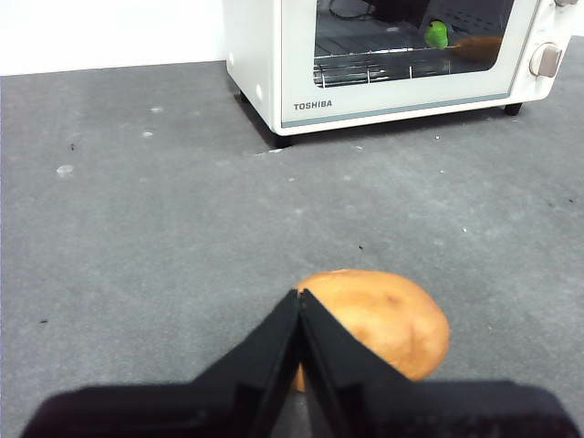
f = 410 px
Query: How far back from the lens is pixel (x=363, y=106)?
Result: Roughly 0.443 meters.
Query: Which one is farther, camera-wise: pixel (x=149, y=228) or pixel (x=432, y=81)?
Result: Pixel (x=432, y=81).
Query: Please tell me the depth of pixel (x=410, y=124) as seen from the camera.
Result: Roughly 0.517 meters.
